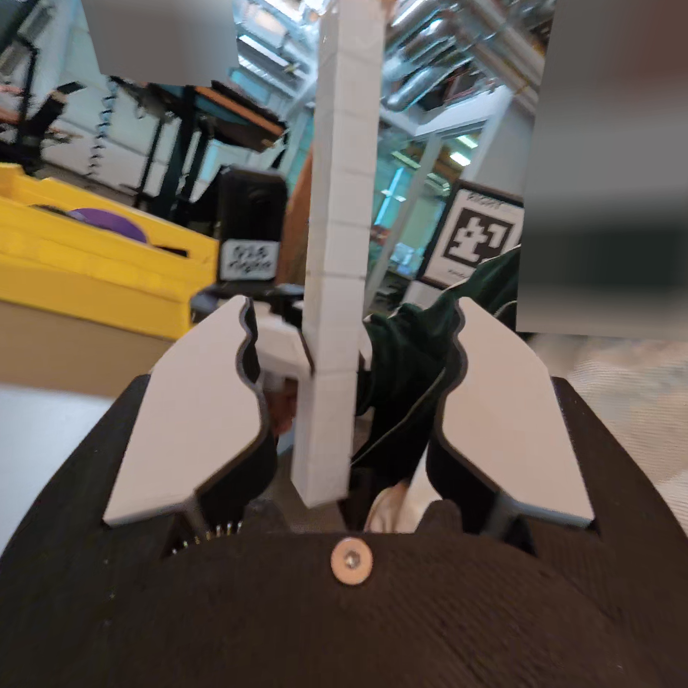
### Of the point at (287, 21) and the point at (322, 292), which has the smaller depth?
the point at (322, 292)

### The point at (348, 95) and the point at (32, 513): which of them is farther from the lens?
the point at (348, 95)

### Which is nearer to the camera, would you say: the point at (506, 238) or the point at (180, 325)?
the point at (180, 325)

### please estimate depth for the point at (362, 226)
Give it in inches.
approx. 5.4 in

